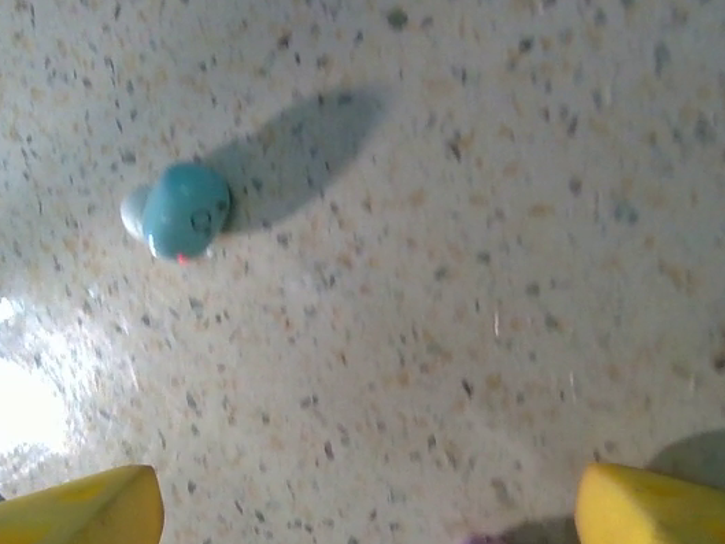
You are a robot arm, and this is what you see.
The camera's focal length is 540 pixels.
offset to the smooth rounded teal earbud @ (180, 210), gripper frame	left: 3.7 cm, up: 4.0 cm, forward: 3.3 cm
